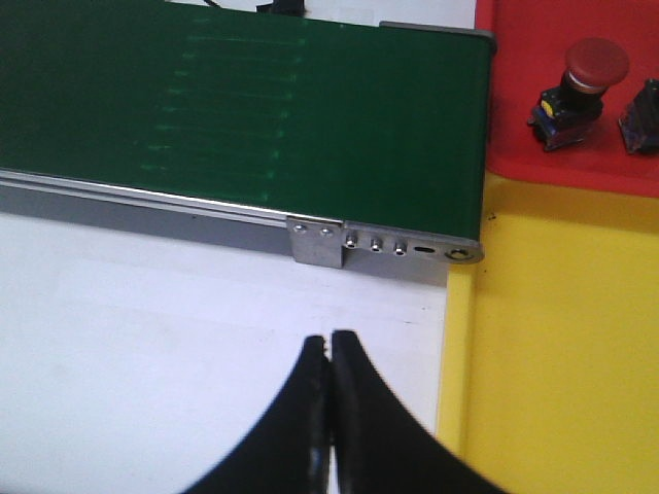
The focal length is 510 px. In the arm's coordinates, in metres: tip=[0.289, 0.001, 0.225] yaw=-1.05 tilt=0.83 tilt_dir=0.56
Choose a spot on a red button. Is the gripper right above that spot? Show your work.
Red button: pixel (595, 61)
Spot straight below the gripper: (352, 448)
Error right in the picture ≈ 0.156 m
Error up in the picture ≈ 0.211 m
Picture right, in the arm's axes = (cos(yaw), sin(yaw)) = (cos(-1.05), sin(-1.05)) = (0.498, -0.867)
Picture up, in the arm's axes = (-sin(yaw), cos(yaw)) = (0.867, 0.498)
Move = error right · picture right + error up · picture up = 0.156 · (0.498, -0.867) + 0.211 · (0.867, 0.498) = (0.261, -0.030) m
Target = tip + move = (0.289, 0.001) + (0.261, -0.030) = (0.550, -0.029) m
Length of the move = √(0.261² + (-0.030)²) = 0.263 m
Lined up (within 0.02 m)? 0.263 ≥ 0.02, so no
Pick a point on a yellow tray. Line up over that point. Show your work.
Yellow tray: pixel (550, 406)
Spot straight below the gripper: (352, 448)
Error right in the picture ≈ 0.118 m
Error up in the picture ≈ 0.023 m
Picture right, in the arm's axes = (cos(yaw), sin(yaw)) = (cos(-1.05), sin(-1.05)) = (0.498, -0.867)
Picture up, in the arm's axes = (-sin(yaw), cos(yaw)) = (0.867, 0.498)
Move = error right · picture right + error up · picture up = 0.118 · (0.498, -0.867) + 0.023 · (0.867, 0.498) = (0.079, -0.091) m
Target = tip + move = (0.289, 0.001) + (0.079, -0.091) = (0.368, -0.090) m
Length of the move = √(0.079² + (-0.091)²) = 0.121 m
Lined up to begin with (within 0.02 m)? 0.121 ≥ 0.02, so no
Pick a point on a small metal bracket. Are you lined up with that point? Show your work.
Small metal bracket: pixel (316, 239)
Spot straight below the gripper: (352, 448)
Error right in the picture ≈ -0.018 m
Error up in the picture ≈ 0.113 m
Picture right, in the arm's axes = (cos(yaw), sin(yaw)) = (cos(-1.05), sin(-1.05)) = (0.498, -0.867)
Picture up, in the arm's axes = (-sin(yaw), cos(yaw)) = (0.867, 0.498)
Move = error right · picture right + error up · picture up = -0.018 · (0.498, -0.867) + 0.113 · (0.867, 0.498) = (0.089, 0.072) m
Target = tip + move = (0.289, 0.001) + (0.089, 0.072) = (0.378, 0.073) m
Length of the move = √(0.089² + 0.072²) = 0.114 m
Lined up (within 0.02 m)? 0.114 ≥ 0.02, so no
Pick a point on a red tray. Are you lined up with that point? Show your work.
Red tray: pixel (536, 30)
Spot straight below the gripper: (352, 448)
Error right in the picture ≈ 0.164 m
Error up in the picture ≈ 0.321 m
Picture right, in the arm's axes = (cos(yaw), sin(yaw)) = (cos(-1.05), sin(-1.05)) = (0.498, -0.867)
Picture up, in the arm's axes = (-sin(yaw), cos(yaw)) = (0.867, 0.498)
Move = error right · picture right + error up · picture up = 0.164 · (0.498, -0.867) + 0.321 · (0.867, 0.498) = (0.360, 0.018) m
Target = tip + move = (0.289, 0.001) + (0.360, 0.018) = (0.649, 0.019) m
Length of the move = √(0.360² + 0.018²) = 0.360 m
Lined up (within 0.02 m)? 0.360 ≥ 0.02, so no
